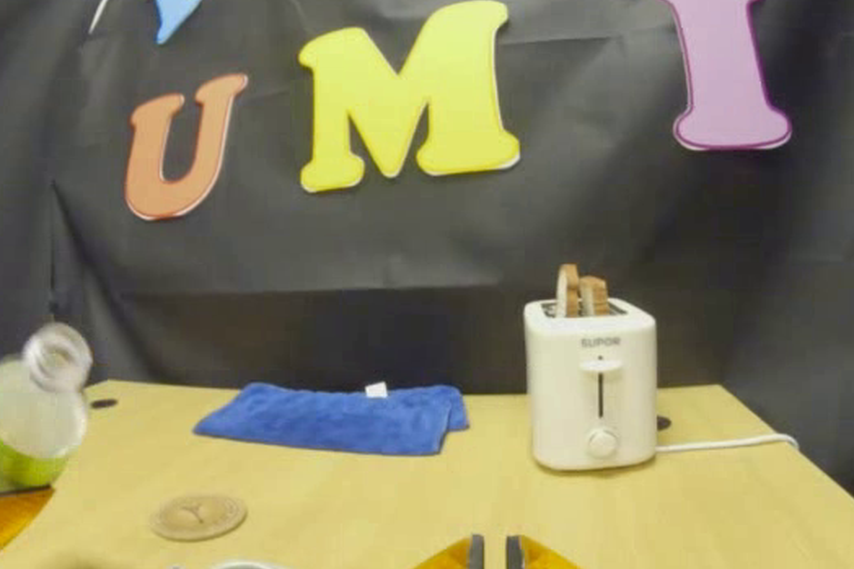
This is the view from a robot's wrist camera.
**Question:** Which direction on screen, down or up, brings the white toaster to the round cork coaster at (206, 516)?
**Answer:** down

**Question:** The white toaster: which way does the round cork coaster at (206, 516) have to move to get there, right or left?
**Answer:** right

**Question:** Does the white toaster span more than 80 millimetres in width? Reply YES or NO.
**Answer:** YES

